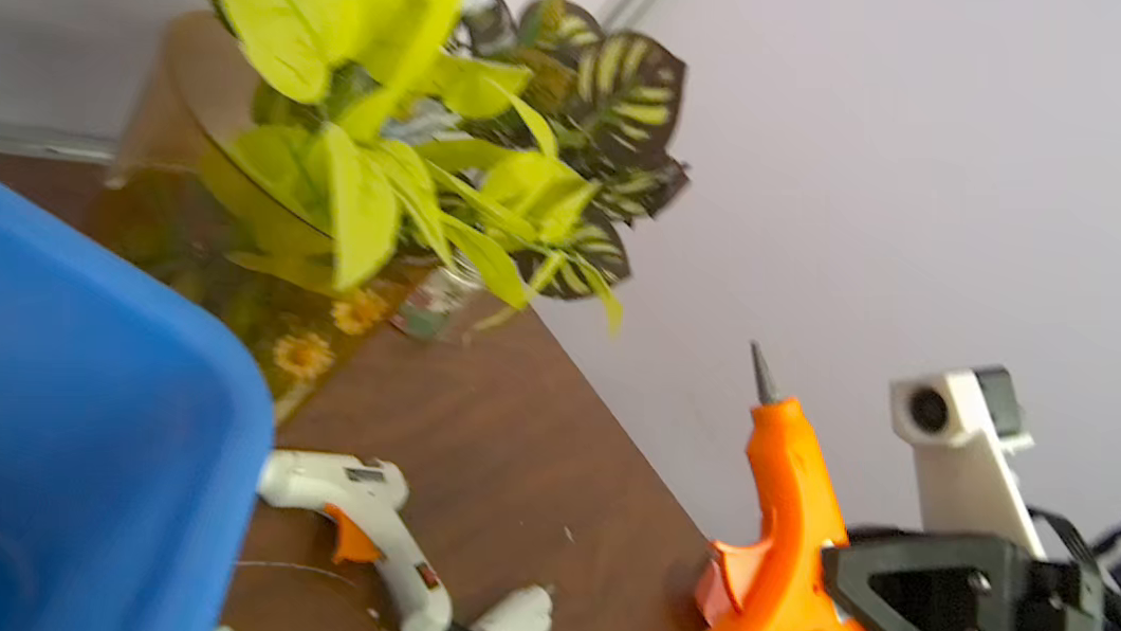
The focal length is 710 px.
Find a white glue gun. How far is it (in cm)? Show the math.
Location: (342, 486)
Edges: (296, 451), (450, 601)
Apparent size = sqrt((450 - 296)^2 + (601 - 451)^2) = 215 px
True size: about 11.1 cm
Distance from the camera = focal length * true size / apparent size = 710 * 11.1 / 215 = 36.7 cm
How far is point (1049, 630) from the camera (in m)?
0.272
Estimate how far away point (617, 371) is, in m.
0.808
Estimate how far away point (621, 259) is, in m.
0.351
